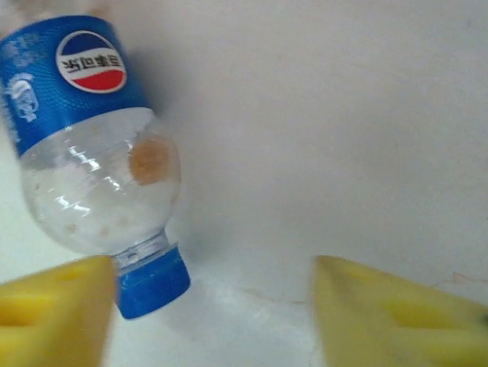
Should the operator aim the camera further right or left to frame the colourful label located at (x=58, y=74) in the middle?
Left.
If the photo were read like a map with north at the top, which of the colourful label located at (x=58, y=74) or the blue-labelled bottle located at (x=99, y=158) would be further south?
The blue-labelled bottle.
If a vertical line through the gripper splits the frame and I delete the piece lacking the colourful label located at (x=58, y=74), is it the right or left piece that gets deleted?
Right.
